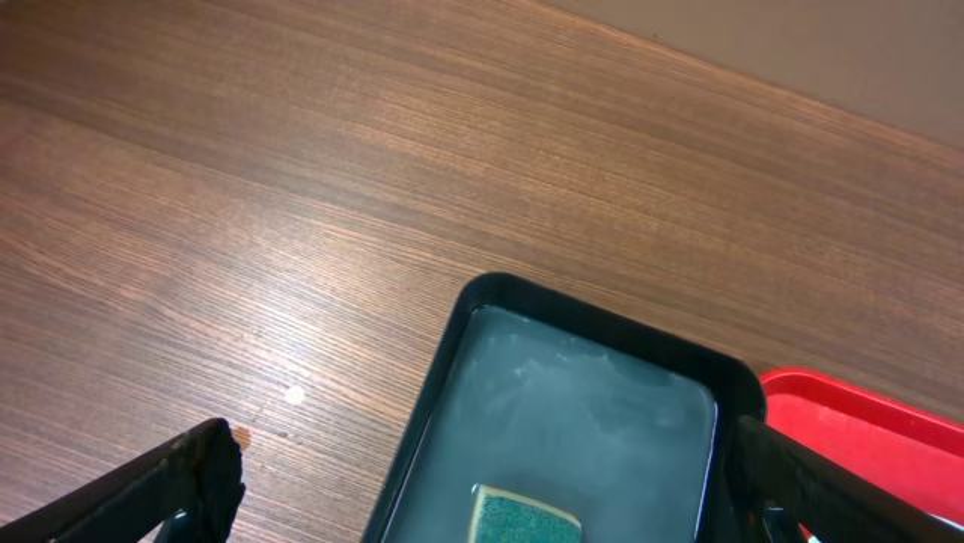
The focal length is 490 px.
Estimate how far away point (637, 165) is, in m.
0.379
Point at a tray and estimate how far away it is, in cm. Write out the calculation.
Position in the image: (577, 412)
Edges: (417, 400), (722, 514)
Size in pixels = √((722 - 417)² + (514 - 400)²) = 326 px
Actual size ≈ 18.6 cm
Depth = focal length · actual size / size in pixels = 490 · 18.6 / 326 = 28.0 cm
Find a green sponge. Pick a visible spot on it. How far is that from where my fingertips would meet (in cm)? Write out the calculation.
Where the fingertips would meet: at (477, 445), depth ≈ 9.5 cm
Green sponge: at (514, 519), depth ≈ 25.2 cm
Forward = object depth - fingertip depth = 25.2 - 9.5 = 15.7 cm
Right of the fingertips ≈ 1.7 cm
Down from the fingertips ≈ 9.4 cm
Distance = √(forward² + right² + down²) = √(15.7² + 1.7² + 9.4²) = 18.4 cm
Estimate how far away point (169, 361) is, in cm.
29.5
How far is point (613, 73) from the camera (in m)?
0.412
